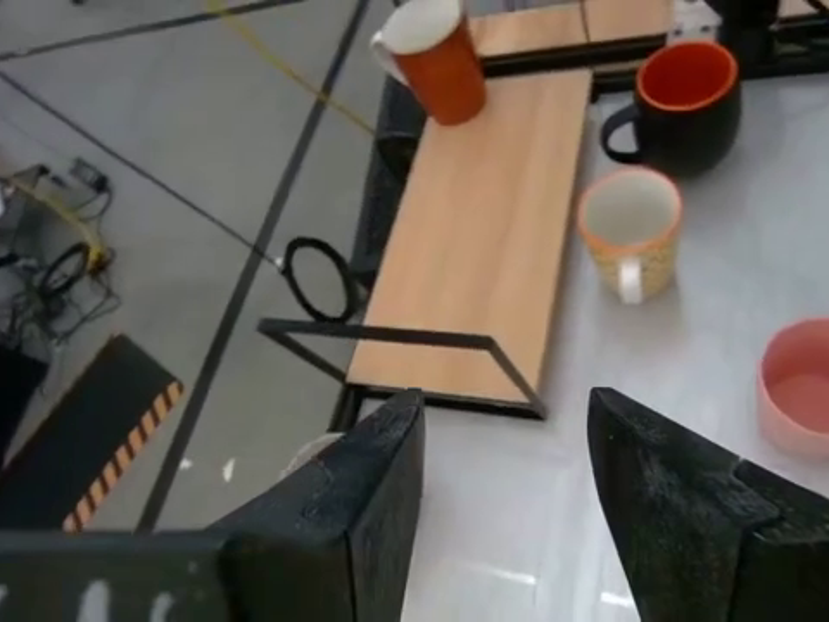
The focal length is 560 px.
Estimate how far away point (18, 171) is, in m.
2.706
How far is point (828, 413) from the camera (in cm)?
43.6
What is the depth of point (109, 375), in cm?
200.5
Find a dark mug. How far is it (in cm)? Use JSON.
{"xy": [683, 111], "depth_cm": 49.4}
